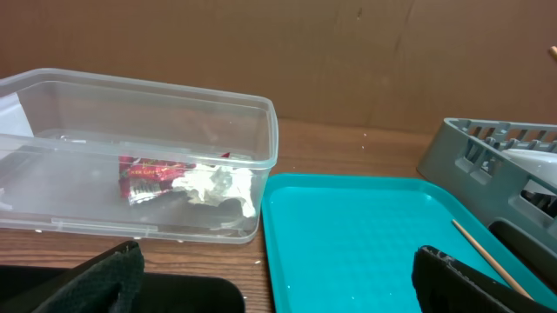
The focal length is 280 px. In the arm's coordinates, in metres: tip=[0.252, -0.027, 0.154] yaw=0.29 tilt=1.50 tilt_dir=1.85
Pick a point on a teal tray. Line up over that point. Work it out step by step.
Teal tray: pixel (349, 224)
Going straight down, the gripper lands: below the picture
Offset right in the picture ~ 0.121 m
Offset up in the picture ~ 0.205 m
Picture right, in the arm's axes = (cos(yaw), sin(yaw)) = (cos(0.29), sin(0.29)) = (0.958, 0.286)
Picture up, in the arm's axes = (-sin(yaw), cos(yaw)) = (-0.286, 0.958)
Move = offset right * picture right + offset up * picture up = 0.121 * (0.958, 0.286) + 0.205 * (-0.286, 0.958) = (0.057, 0.231) m
Target = tip + move = (0.252, -0.027) + (0.057, 0.231) = (0.309, 0.204) m
Length of the move = sqrt(0.057**2 + 0.231**2) = 0.238 m
Lined up before the move (within 0.02 m)? 0.238 >= 0.02, so no
